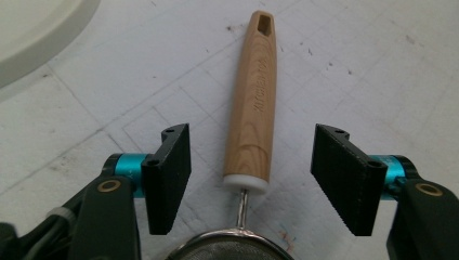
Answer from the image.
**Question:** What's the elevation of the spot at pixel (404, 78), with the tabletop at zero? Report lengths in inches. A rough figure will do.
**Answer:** 0

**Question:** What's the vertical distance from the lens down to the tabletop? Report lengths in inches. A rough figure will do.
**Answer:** 5

